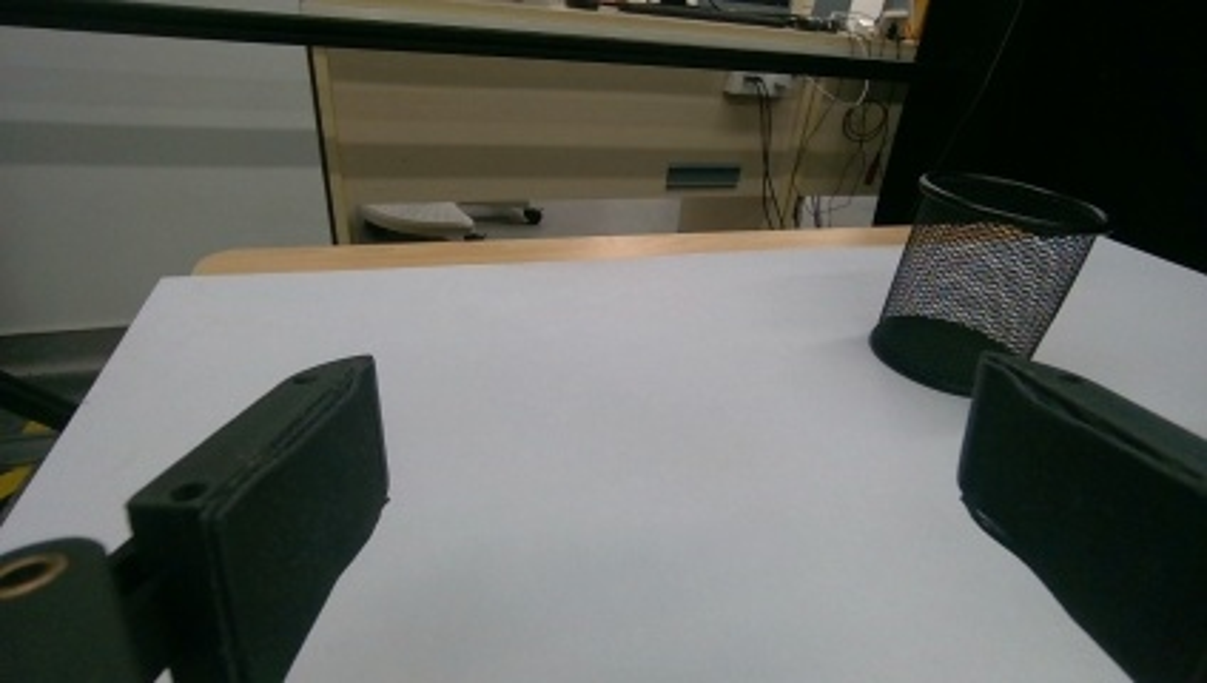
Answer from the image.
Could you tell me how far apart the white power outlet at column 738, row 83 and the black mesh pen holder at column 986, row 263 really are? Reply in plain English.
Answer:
distance from the white power outlet at column 738, row 83 to the black mesh pen holder at column 986, row 263 is roughly 1338 millimeters
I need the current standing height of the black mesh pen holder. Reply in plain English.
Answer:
The black mesh pen holder stands 97 millimeters high.
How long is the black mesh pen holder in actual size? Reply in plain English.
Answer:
The longest measurement of the black mesh pen holder is around 124 millimeters.
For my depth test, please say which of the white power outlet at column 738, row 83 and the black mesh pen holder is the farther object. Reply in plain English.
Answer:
Measured from the camera, the farther of the white power outlet at column 738, row 83 and the black mesh pen holder is the white power outlet.
